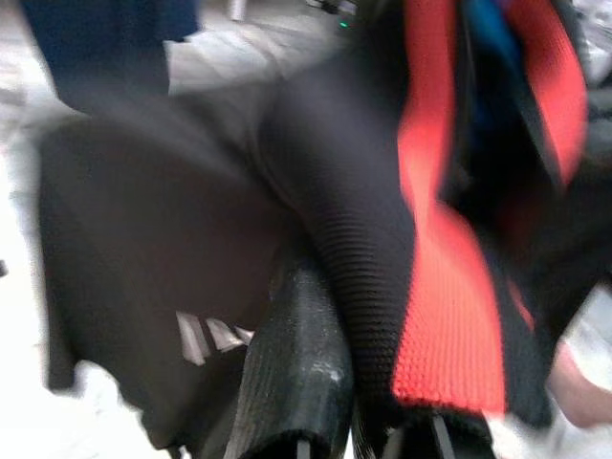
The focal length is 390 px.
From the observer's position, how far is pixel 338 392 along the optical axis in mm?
55

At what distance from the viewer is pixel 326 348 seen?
0.06 metres

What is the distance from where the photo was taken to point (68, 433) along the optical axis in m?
0.65

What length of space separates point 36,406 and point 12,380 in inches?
2.61

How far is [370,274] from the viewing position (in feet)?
0.20

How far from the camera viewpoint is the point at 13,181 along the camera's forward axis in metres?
0.90

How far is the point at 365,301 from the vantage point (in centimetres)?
6.1

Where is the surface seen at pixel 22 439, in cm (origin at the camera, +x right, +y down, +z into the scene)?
(-47.6, 34.6, 63.1)

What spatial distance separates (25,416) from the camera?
2.129 feet

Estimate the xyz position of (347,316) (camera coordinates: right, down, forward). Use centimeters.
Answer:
(0.6, 1.4, 6.1)

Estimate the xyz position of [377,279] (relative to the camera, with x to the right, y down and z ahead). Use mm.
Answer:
(11, 8, 61)

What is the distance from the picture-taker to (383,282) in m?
0.06

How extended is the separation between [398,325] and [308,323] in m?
0.01

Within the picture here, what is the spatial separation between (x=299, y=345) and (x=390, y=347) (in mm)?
14

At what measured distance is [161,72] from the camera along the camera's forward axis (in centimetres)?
82.3
